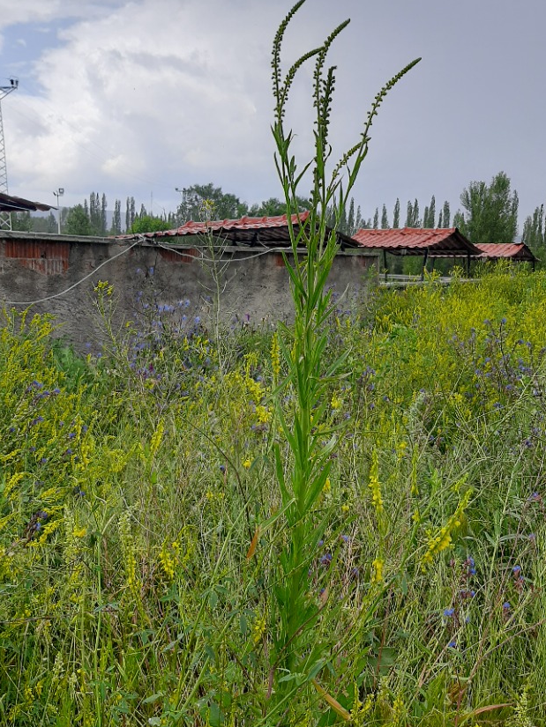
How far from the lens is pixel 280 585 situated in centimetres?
120

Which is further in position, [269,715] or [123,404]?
[123,404]

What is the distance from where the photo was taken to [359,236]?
863 inches

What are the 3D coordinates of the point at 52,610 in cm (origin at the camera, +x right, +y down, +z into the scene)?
(-65, 73, 180)

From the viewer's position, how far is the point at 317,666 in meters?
1.09

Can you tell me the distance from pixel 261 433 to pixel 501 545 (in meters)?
1.12

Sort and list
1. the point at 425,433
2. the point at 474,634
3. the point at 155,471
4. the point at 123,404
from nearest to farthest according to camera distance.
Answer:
the point at 474,634 → the point at 155,471 → the point at 425,433 → the point at 123,404

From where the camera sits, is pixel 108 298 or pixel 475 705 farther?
pixel 108 298

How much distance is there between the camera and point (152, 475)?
234 cm

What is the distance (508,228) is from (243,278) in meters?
35.5

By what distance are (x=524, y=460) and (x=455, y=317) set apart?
3603mm

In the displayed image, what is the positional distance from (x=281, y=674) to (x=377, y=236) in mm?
20387

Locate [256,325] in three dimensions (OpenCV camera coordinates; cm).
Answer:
(-18, -41, 666)

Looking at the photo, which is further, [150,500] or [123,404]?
[123,404]

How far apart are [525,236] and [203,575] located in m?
63.7

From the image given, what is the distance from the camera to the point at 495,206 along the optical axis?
38.2m

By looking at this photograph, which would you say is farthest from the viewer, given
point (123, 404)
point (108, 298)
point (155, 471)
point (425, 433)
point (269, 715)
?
point (108, 298)

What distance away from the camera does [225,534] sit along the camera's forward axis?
2.35 m

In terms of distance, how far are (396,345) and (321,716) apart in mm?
3632

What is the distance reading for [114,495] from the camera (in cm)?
223

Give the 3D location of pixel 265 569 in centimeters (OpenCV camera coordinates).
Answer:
(-2, 61, 177)

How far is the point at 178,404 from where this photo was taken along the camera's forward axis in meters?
3.80

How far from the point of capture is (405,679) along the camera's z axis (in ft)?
5.82
